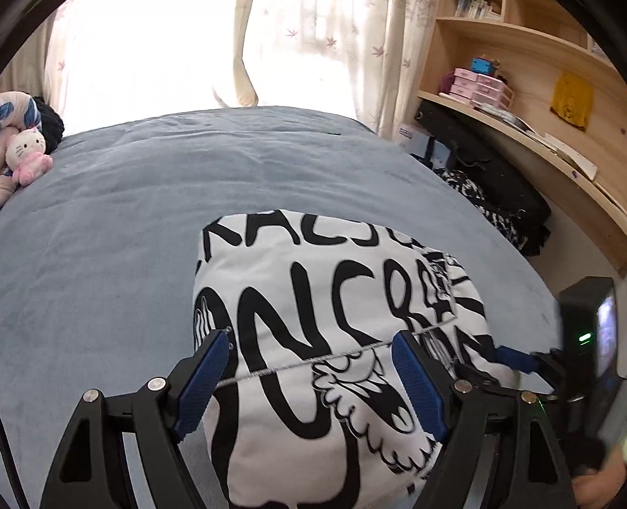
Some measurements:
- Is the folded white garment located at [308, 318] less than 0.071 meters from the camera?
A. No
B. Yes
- A. No
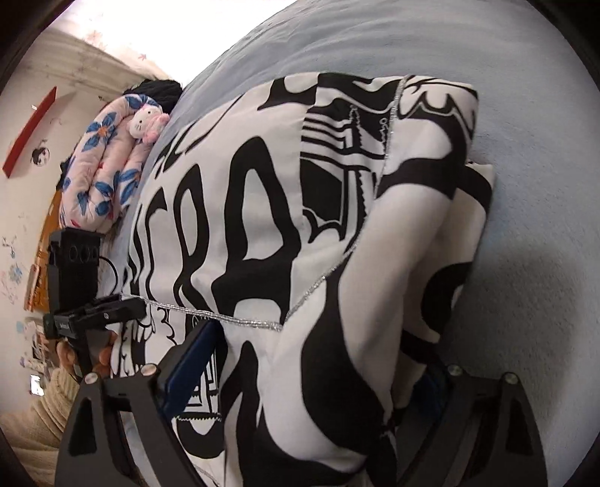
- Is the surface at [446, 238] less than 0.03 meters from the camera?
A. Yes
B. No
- B. No
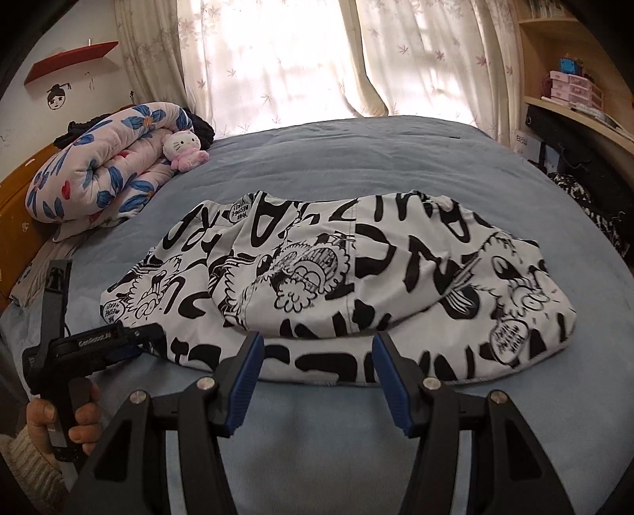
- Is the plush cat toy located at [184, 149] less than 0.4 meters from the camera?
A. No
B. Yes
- A. No
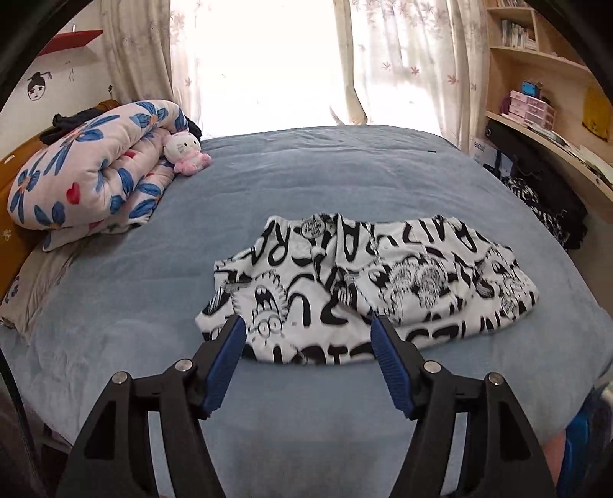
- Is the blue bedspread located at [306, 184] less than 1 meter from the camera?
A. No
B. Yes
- B. Yes
